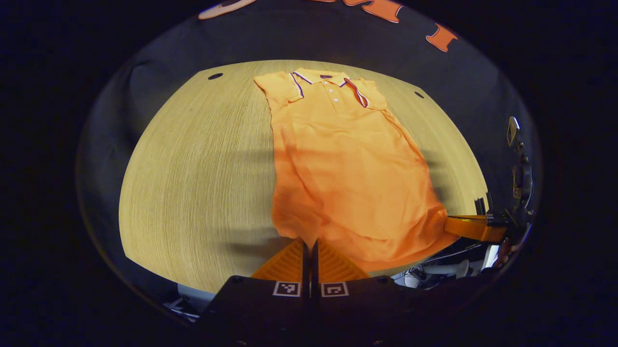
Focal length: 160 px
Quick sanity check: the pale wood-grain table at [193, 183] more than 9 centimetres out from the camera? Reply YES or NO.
YES.

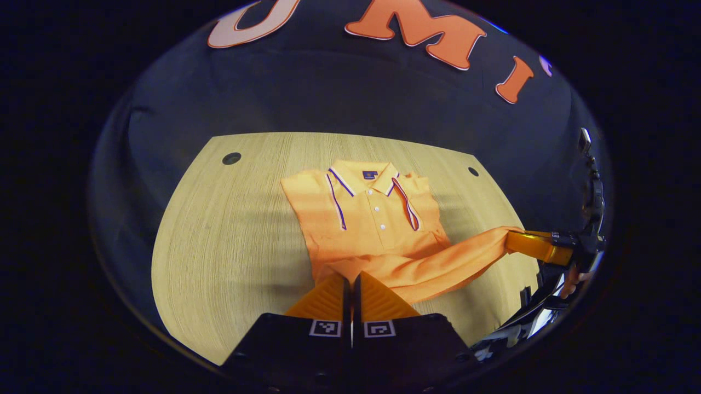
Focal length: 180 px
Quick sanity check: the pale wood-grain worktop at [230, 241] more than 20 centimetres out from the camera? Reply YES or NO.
YES.

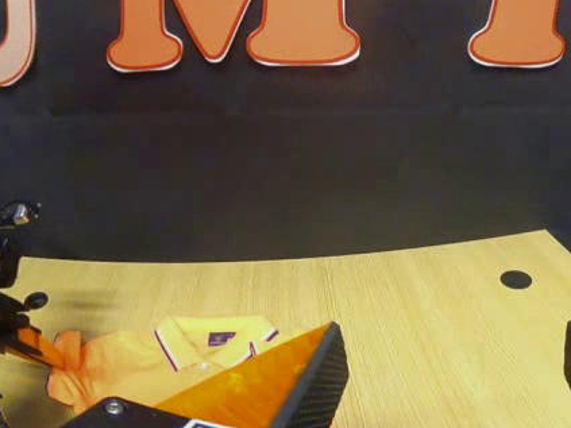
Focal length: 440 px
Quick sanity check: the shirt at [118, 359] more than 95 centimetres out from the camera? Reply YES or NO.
NO.

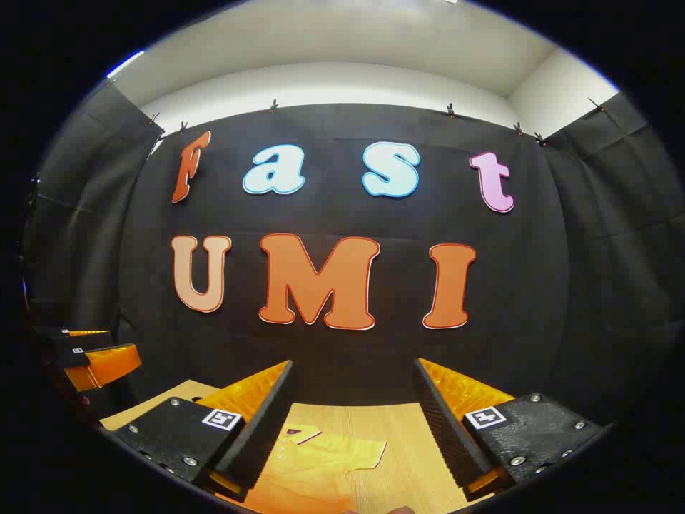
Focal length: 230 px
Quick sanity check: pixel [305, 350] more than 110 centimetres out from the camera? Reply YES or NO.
NO.

